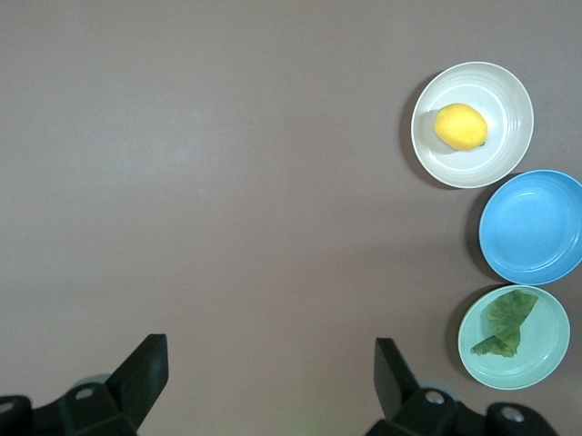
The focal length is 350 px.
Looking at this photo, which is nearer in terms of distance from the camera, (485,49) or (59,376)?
(485,49)

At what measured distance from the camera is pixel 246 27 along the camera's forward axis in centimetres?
55.6

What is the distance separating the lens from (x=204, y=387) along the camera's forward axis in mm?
647

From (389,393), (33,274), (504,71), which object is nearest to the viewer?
(389,393)

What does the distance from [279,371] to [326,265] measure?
0.215m

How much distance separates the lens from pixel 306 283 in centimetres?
62.0

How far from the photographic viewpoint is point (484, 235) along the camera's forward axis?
596 mm

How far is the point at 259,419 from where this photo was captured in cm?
65.8

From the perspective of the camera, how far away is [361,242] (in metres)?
0.611

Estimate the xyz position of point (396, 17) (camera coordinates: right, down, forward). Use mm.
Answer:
(163, -326, 557)

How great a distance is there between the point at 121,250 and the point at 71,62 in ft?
1.031

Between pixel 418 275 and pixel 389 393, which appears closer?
pixel 389 393

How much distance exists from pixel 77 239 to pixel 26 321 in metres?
0.181

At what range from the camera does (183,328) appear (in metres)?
0.630

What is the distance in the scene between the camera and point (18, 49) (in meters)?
0.555

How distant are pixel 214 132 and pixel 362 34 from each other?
0.285 meters

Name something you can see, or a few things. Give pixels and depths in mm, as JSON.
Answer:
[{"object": "beige plate", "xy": [505, 98], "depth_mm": 565}, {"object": "lemon", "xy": [459, 127], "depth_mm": 522}]

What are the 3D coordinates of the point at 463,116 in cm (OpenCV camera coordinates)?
(25.0, -15.6, 51.8)
